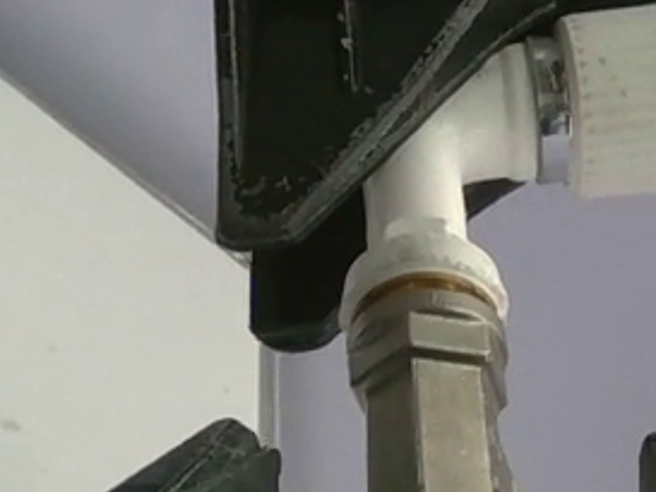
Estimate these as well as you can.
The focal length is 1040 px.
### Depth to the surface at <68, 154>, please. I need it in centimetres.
About 85.7 centimetres.

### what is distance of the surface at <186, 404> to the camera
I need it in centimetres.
About 86.7 centimetres.

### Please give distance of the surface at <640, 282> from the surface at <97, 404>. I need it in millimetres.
About 439 millimetres.

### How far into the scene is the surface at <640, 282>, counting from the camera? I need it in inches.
About 33.1 inches.

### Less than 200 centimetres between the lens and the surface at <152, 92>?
Yes.

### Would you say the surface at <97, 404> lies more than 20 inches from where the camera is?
Yes.

